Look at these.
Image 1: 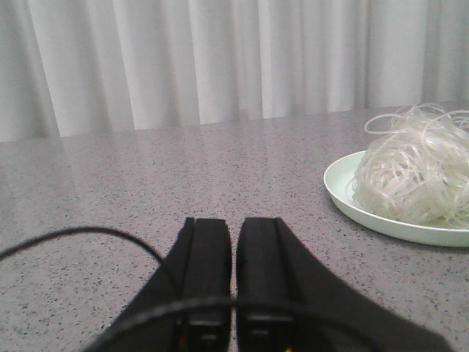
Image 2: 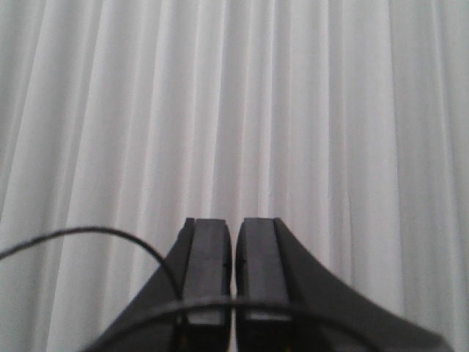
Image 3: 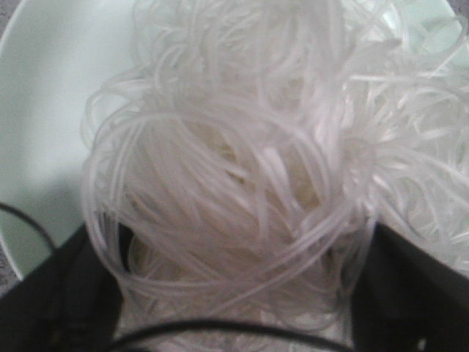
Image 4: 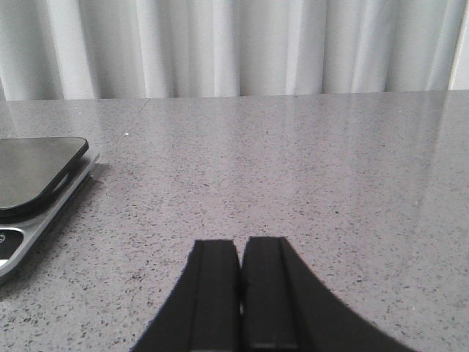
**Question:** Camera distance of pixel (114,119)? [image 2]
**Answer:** The camera sees pixel (114,119) at a depth of 0.887 m.

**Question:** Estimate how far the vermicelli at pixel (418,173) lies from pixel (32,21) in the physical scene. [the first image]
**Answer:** A straight line from pixel (32,21) to the vermicelli at pixel (418,173) would be 0.670 m long.

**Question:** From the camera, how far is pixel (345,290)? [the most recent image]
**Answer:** The camera's distance to pixel (345,290) comes out to 0.225 m.

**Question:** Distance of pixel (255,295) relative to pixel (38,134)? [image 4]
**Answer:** Pixel (38,134) and pixel (255,295) sit about 0.515 m from each other.

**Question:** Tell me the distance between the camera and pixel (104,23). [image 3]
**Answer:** Seen from the camera, pixel (104,23) lies at a depth of 0.133 m.

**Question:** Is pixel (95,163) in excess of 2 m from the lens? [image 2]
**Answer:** No.

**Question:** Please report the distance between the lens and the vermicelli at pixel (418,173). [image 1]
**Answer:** The vermicelli at pixel (418,173) has a depth from the camera of 0.271 m.

